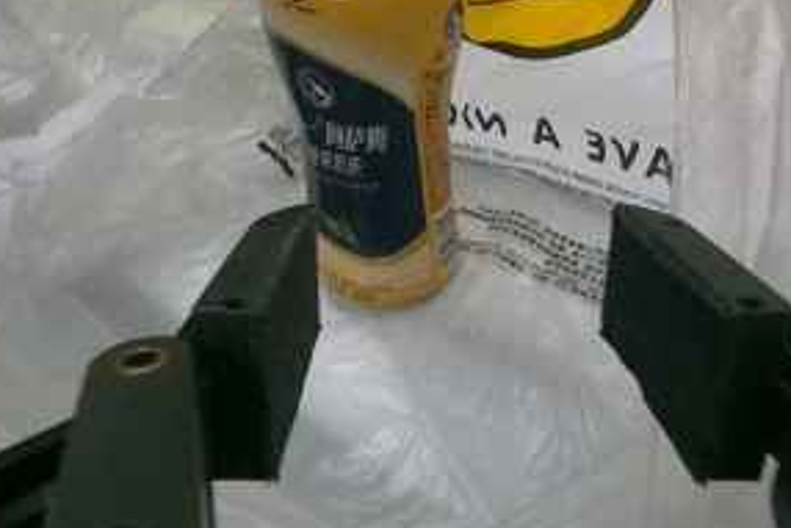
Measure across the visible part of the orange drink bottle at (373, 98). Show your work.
True span ≈ 4.9 cm
Edges: (287, 96), (447, 101)
Apparent span = √((447 − 287)² + (101 − 96)²) = 160 px
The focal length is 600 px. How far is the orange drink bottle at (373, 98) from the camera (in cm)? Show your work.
Depth = focal length × true span ÷ apparent span = 600 × 4.9 ÷ 160 = 18.4 cm
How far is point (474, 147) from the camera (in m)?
0.287
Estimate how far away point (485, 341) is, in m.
0.223
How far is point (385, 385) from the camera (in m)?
0.211
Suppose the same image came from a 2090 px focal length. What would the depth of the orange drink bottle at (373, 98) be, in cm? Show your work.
Depth = focal length × true span ÷ apparent span = 2090 × 4.9 ÷ 160 = 64.0 cm
